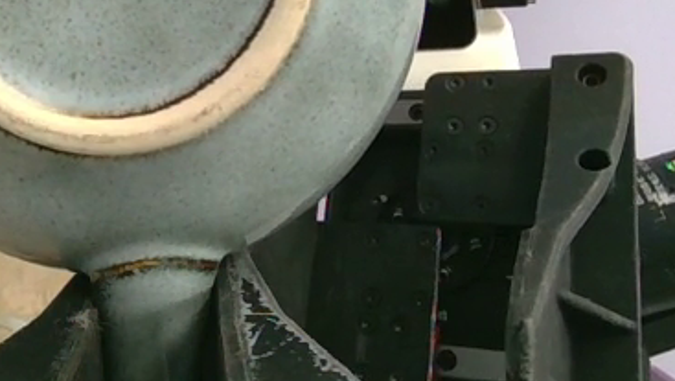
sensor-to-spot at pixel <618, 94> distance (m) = 0.231
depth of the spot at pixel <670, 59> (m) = 0.718
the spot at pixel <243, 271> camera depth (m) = 0.123
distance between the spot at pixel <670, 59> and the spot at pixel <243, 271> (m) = 0.676
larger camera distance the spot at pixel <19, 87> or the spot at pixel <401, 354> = spot at pixel <401, 354>
